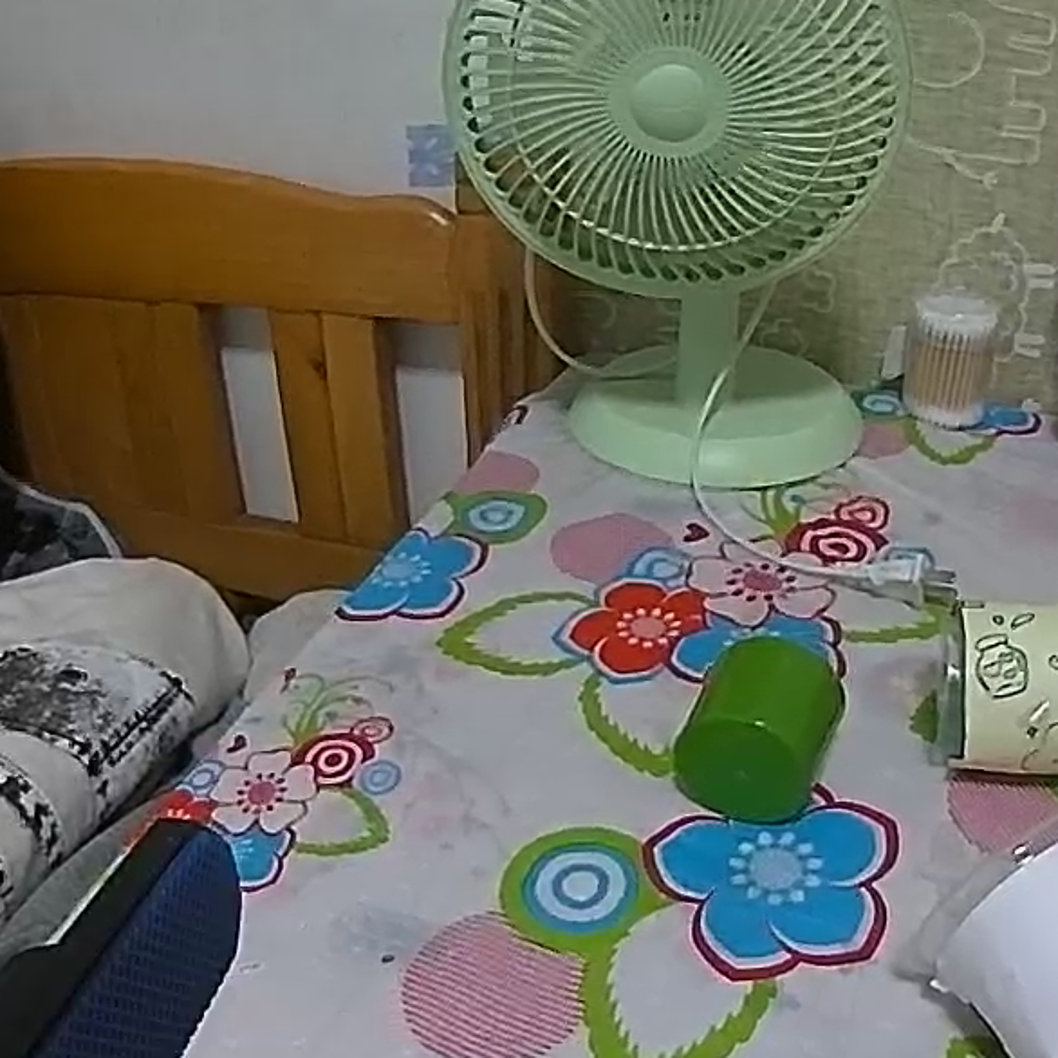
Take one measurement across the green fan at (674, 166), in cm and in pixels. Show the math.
True size ≈ 20.1 cm
Edge pixels: (457, 136), (870, 194)
Apparent size = √((870 − 457)² + (194 − 136)²) = 417 px
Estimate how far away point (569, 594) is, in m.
0.508
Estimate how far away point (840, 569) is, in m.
0.526
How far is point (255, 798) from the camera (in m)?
0.381
